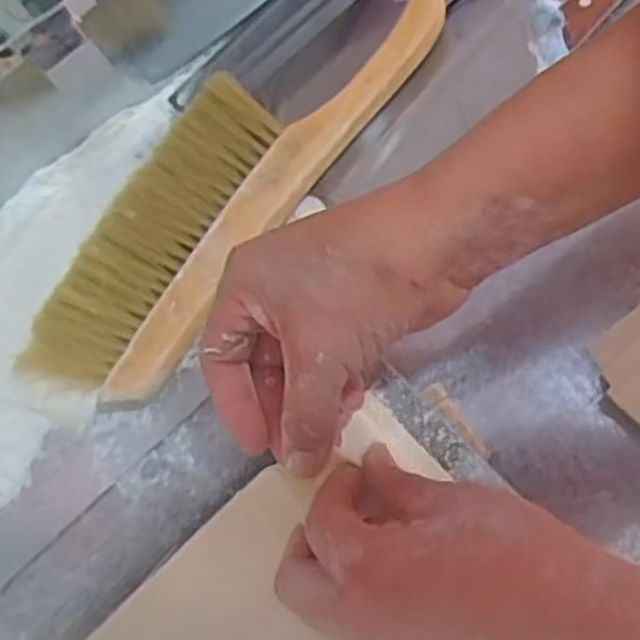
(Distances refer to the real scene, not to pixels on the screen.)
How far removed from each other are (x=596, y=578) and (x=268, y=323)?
0.17 metres

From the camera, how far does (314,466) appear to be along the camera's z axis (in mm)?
346

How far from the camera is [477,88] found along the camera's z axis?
0.50 m

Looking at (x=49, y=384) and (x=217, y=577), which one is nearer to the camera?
(x=217, y=577)

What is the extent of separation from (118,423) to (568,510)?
0.28m

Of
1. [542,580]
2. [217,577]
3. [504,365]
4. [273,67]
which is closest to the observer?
[542,580]

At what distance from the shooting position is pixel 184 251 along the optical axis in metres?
0.49

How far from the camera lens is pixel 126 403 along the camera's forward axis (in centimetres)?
46.6

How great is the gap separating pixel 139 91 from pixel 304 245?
0.941 feet

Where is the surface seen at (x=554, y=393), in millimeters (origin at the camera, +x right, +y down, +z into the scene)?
(142, 44, 435)

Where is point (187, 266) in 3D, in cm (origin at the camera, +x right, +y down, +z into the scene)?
(-7.9, -3.2, 48.0)

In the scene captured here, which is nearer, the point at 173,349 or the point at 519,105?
the point at 519,105

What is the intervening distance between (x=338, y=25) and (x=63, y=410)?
31.6cm

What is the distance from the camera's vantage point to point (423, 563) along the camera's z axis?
271 millimetres

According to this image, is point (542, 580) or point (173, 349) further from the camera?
point (173, 349)

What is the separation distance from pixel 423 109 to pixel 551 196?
215mm

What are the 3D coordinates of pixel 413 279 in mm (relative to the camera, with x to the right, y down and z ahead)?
(38, -16, 296)

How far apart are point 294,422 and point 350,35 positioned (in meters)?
0.33

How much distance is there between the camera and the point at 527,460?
427mm

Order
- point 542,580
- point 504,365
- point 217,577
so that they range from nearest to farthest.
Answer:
point 542,580 < point 217,577 < point 504,365

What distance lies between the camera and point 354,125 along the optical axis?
49.3 cm

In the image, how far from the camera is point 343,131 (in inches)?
19.35

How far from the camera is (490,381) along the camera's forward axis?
446 mm
